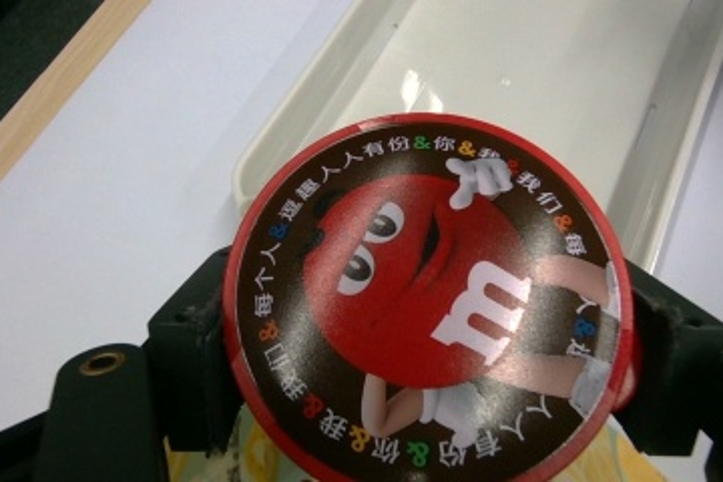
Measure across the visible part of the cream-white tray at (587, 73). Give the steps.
True span ≈ 21.2 cm
Edge pixels: (302, 78), (696, 134)
Span in the image = sqrt((696 - 302)^2 + (134 - 78)^2) = 398 px
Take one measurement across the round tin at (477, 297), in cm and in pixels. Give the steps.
True span ≈ 6.5 cm
Edge pixels: (223, 297), (629, 297)
Span in the image = 629 - 223 = 406 px
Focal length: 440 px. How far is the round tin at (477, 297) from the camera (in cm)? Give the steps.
Distance from the camera = focal length * true span / span in the image = 440 * 6.5 / 406 = 7.0 cm
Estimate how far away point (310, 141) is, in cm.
28.5
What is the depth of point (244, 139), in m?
0.298
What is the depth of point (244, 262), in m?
0.074
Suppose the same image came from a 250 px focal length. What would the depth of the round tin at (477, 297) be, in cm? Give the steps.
Distance from the camera = focal length * true span / span in the image = 250 * 6.5 / 406 = 4.0 cm
